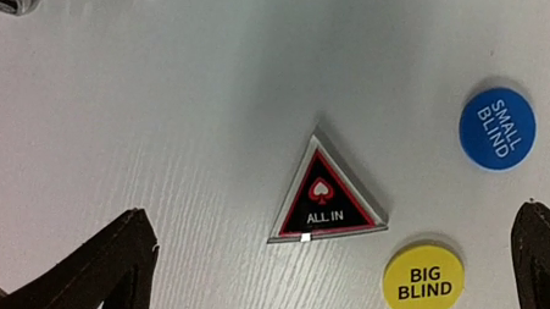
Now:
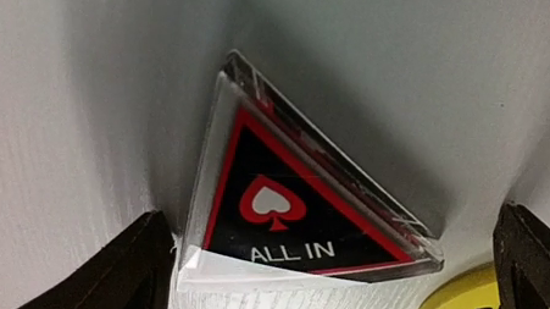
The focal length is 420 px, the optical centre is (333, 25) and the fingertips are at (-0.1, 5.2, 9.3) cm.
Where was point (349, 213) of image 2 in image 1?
[351, 197]
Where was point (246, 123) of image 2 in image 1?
[318, 155]
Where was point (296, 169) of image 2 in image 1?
[332, 175]
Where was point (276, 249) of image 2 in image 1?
[319, 214]
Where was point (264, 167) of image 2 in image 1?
[321, 174]
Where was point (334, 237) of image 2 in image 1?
[344, 208]
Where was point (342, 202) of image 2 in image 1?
[349, 191]
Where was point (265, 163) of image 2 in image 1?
[322, 172]
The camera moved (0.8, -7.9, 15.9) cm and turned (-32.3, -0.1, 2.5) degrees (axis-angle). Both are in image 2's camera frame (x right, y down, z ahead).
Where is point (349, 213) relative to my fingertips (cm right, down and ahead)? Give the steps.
Same point in image 1: (351, 197)
Lens distortion: large, but it has little effect on this depth
Without the rotation = (351, 197) rotated by (32.3, 0.1, -2.5) degrees = (353, -50)
Parallax in y = -50 - 213 = -263 px
Pixels from centre = -50 - 25 = -75 px
Depth = (focal length × move down - pixels from centre × move ahead) / parallax = (420 × (-7.9) - (-75) × 15.9) / (-263) = (-3318 - (-1192.5)) / (-263) = -2125.5 / (-263) = 8.1 cm
Right of the camera ≈ 0.3 cm
Down from the camera ≈ 3.9 cm
Offset = (right, down, depth) - fingertips = (0.3, 3.9, 8.1) - (-0.1, 5.2, 9.3) = (0.4, -1.3, -1.2) cm
If I closed now, would that point be between the fingertips? maybe
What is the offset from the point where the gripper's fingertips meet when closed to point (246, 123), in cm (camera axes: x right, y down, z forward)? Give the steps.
Same point in image 1: (318, 155)
Lens distortion: small
Without the rotation = (318, 155) rotated by (32.3, 0.1, -2.5) degrees = (319, -88)
Parallax in y = -88 - 123 = -211 px
Pixels from centre = -88 - 25 = -113 px
Depth = (focal length × move down - pixels from centre × move ahead) / parallax = (420 × (-7.9) - (-113) × 15.9) / (-211) = (-3318 - (-1796.7)) / (-211) = -1521.3 / (-211) = 7.2 cm
Right of the camera = (x - centre x) × depth / focal length = (246 - 333) × 7.2 / 420 = -1.5 cm
Down from the camera = (y - centre y) × depth / focal length = (123 - 25) × 7.2 / 420 = 1.7 cm
Offset = (right, down, depth) - fingertips = (-1.5, 1.7, 7.2) - (-0.1, 5.2, 9.3) = (-1.4, -3.5, -2.1) cm
If I closed now, would that point be between the fingertips? no
